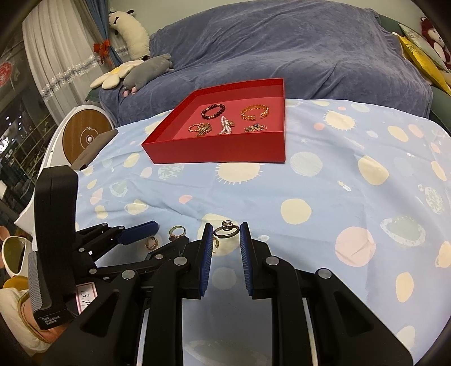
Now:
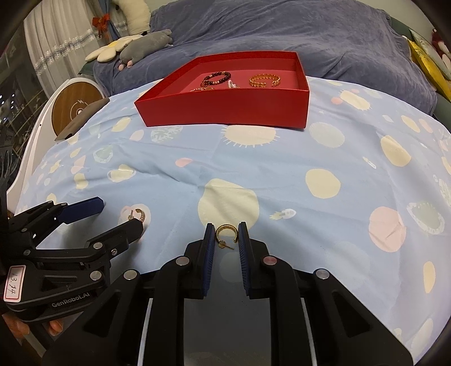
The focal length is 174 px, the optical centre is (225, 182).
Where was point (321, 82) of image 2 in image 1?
[308, 105]
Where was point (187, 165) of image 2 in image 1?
[188, 202]
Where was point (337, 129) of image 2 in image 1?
[317, 157]
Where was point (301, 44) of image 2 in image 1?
[294, 60]
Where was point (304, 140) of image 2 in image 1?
[284, 172]
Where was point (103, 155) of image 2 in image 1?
[119, 190]
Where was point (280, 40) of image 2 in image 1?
[273, 58]
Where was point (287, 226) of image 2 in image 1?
hidden
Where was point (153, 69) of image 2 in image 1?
[156, 95]
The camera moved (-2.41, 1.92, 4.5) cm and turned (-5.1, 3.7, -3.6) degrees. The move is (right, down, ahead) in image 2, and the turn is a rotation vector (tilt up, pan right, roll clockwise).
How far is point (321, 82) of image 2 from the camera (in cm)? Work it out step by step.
In image 1: (308, 105)
Lens distortion: too large to triangulate
Depth ≈ 26.9 cm
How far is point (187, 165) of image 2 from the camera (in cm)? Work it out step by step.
In image 1: (188, 202)
Lens distortion: small
Corrected for the turn = (188, 202) rotated by (5.1, -3.7, 3.6) degrees = (176, 184)
Shift in y = 184 - 165 = 19 px
Pixels from centre = 184 - 182 = 2 px
Depth = (focal length × move down - pixels from centre × move ahead) / shift = (174 × 1.92 - 2 × 4.5) / 19 = (334.08 - 9) / 19 = 325.08 / 19 = 17.1 cm
